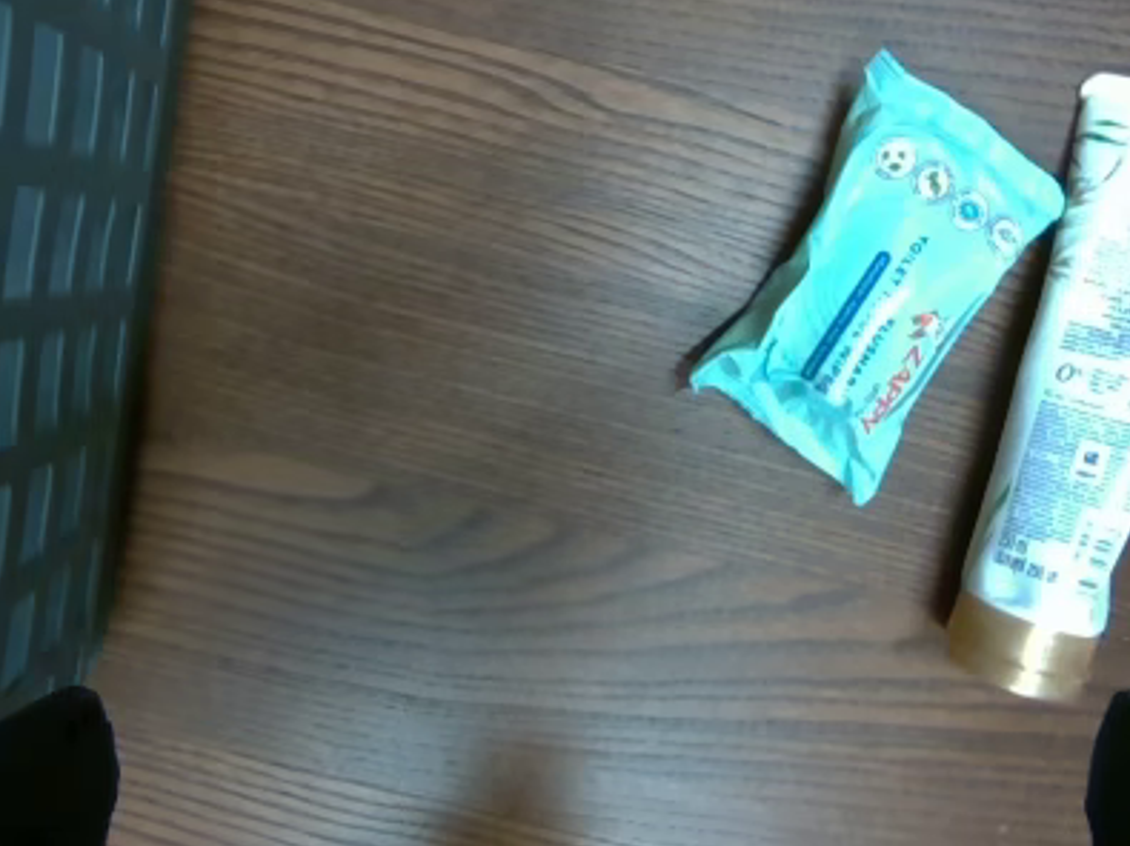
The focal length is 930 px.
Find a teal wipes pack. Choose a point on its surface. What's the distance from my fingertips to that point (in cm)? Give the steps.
Where the fingertips would meet: pixel (578, 743), depth ≈ 9.5 cm
Teal wipes pack: pixel (942, 201), depth ≈ 30.3 cm
Forward = object depth - fingertip depth = 30.3 - 9.5 = 20.8 cm
Right of the fingertips ≈ 11.7 cm
Down from the fingertips ≈ -10.4 cm
Distance = √(forward² + right² + down²) = √(20.8² + 11.7² + (-10.4)²) = 26.0 cm
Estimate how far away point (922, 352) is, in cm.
30.8
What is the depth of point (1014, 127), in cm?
32.9
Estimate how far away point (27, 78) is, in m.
0.208
